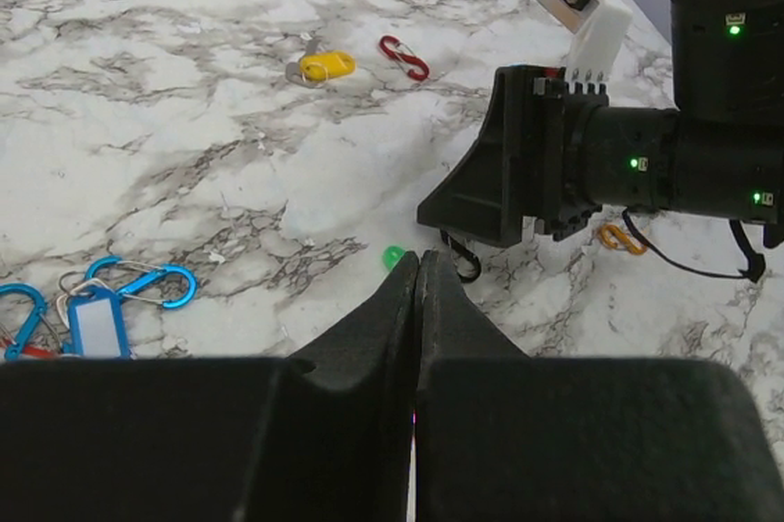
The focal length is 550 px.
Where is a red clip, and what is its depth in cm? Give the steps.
Position in the image: (396, 53)
Endpoints: (383, 36), (425, 79)
Size in pixels = sqrt((425 - 383)^2 + (79 - 36)^2) = 60 px
Physical size ≈ 5.2 cm
Depth = focal length * physical size / size in pixels = 550 * 5.2 / 60 = 47.7 cm
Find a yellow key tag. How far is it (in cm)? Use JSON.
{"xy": [322, 67], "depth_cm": 41.5}
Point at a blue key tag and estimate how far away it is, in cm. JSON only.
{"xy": [93, 313], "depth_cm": 26.0}
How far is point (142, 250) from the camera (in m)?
0.292
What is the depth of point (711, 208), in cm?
27.4
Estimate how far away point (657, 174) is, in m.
0.279
